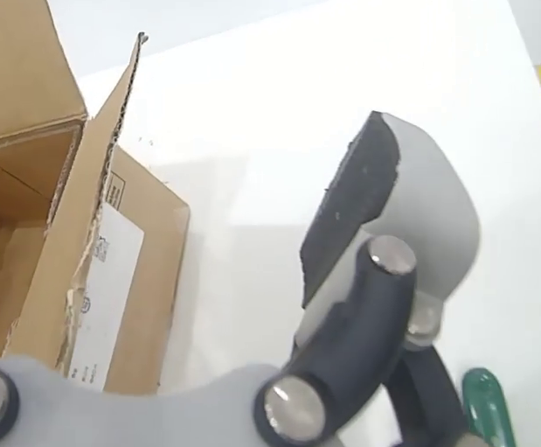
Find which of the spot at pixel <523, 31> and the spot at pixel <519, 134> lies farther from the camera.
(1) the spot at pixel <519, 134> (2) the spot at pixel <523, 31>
(2)
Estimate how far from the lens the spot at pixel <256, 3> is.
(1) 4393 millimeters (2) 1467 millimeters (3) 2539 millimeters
(2)
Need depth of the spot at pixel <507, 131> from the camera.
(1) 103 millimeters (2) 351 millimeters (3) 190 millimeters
(2)
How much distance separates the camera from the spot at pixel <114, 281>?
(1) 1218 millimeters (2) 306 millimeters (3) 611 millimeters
(2)
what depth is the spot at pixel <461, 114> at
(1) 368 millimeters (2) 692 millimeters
(1)
